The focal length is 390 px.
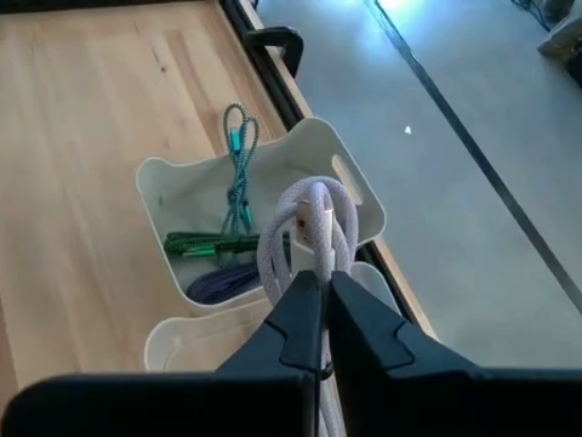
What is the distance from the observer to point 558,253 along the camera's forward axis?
1.65 metres

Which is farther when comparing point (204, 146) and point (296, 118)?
point (296, 118)

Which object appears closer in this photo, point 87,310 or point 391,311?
point 391,311

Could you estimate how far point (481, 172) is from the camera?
1.75 metres

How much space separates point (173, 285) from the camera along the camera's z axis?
0.36m

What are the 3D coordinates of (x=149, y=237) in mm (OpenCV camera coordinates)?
(-137, 18, 379)

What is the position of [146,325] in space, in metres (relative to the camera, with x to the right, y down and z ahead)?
(-0.128, 0.094, 0.344)

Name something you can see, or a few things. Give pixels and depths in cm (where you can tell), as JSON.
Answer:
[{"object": "beige bin", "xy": [257, 199], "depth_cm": 41.8}, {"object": "coiled white cable", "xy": [312, 231]}, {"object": "clear bin", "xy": [198, 346]}]

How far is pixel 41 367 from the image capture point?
31.1cm

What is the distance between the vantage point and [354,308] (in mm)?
80

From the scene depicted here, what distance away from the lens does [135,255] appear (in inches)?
14.52

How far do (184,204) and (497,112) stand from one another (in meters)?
2.02

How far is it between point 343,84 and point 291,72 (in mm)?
1347

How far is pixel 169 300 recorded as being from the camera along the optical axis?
0.36 metres

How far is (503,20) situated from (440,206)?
5.104 feet

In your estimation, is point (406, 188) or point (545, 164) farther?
point (545, 164)

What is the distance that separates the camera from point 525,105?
2.05m

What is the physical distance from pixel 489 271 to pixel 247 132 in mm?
1376
